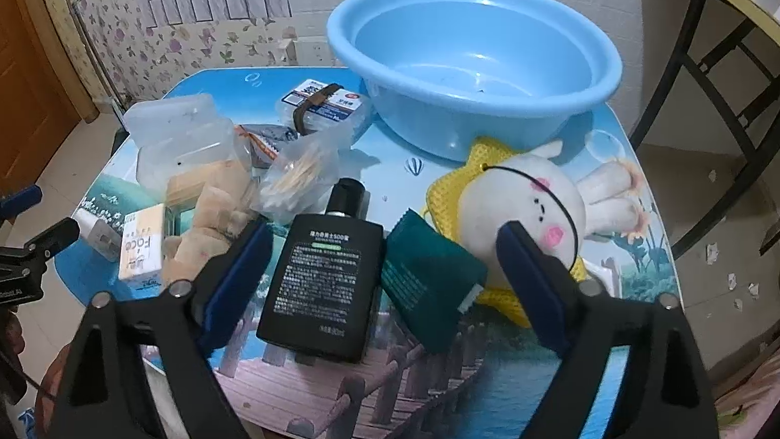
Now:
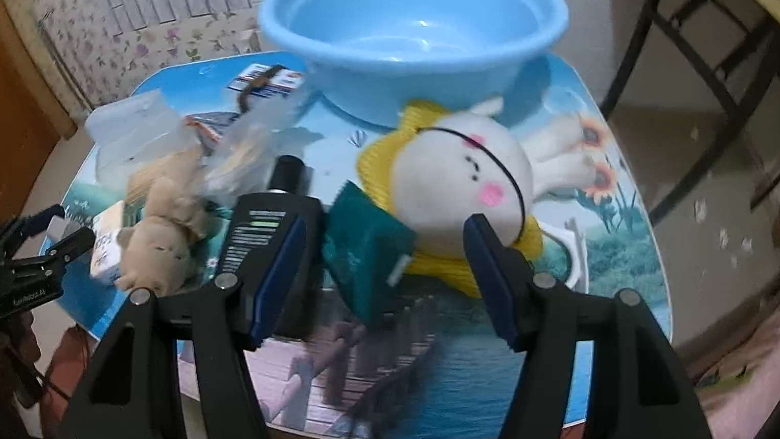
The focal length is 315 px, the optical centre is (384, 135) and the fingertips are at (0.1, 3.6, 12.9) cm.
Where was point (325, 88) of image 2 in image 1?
[384, 113]
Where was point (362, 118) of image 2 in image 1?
[420, 147]
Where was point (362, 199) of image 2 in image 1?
[429, 229]
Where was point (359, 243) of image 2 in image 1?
[426, 272]
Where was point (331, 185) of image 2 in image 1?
[392, 212]
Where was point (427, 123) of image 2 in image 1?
[494, 161]
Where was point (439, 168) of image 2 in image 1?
[510, 208]
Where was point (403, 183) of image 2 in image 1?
[472, 217]
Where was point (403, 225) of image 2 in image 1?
[474, 258]
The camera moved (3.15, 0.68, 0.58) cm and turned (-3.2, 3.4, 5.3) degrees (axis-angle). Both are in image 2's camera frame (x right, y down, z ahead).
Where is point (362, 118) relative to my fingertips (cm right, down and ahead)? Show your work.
Same point in image 1: (420, 147)
Lens distortion: small
Without the rotation = (420, 147) rotated by (3.2, -3.4, -5.3) degrees = (401, 127)
Parallax in x = 401 - 362 = 39 px
Pixels from centre = 401 - 384 = 17 px
Depth = (focal length · move right - pixels from centre · move ahead) / parallax = (315 · 3.15 - 17 · 0.58) / 39 = (992.25 - 9.86) / 39 = 982.39 / 39 = 25.2 cm
Right of the camera = (x - centre x) · depth / focal length = (362 - 384) · 25.2 / 315 = -1.8 cm
Down from the camera = (y - centre y) · depth / focal length = (118 - 135) · 25.2 / 315 = -1.4 cm
From the fingertips = (right, down, depth) - fingertips = (-1.8, -1.4, 25.2) - (0.1, 3.6, 12.9) = (-1.9, -5.0, 12.3) cm
Between the fingers? no
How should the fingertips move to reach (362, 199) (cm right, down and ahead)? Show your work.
Same point in image 1: (429, 229)
Lens distortion: small
Without the rotation = (429, 229) rotated by (3.2, -3.4, -5.3) degrees = (417, 206)
Parallax in x = 417 - 362 = 55 px
Pixels from centre = 417 - 384 = 33 px
Depth = (focal length · move right - pixels from centre · move ahead) / parallax = (315 · 3.15 - 33 · 0.58) / 55 = (992.25 - 19.14) / 55 = 973.11 / 55 = 17.7 cm
Right of the camera = (x - centre x) · depth / focal length = (362 - 384) · 17.7 / 315 = -1.2 cm
Down from the camera = (y - centre y) · depth / focal length = (199 - 135) · 17.7 / 315 = 3.6 cm
From the fingertips = (right, down, depth) - fingertips = (-1.2, 3.6, 17.7) - (0.1, 3.6, 12.9) = (-1.3, 0.0, 4.8) cm
Between the fingers? no
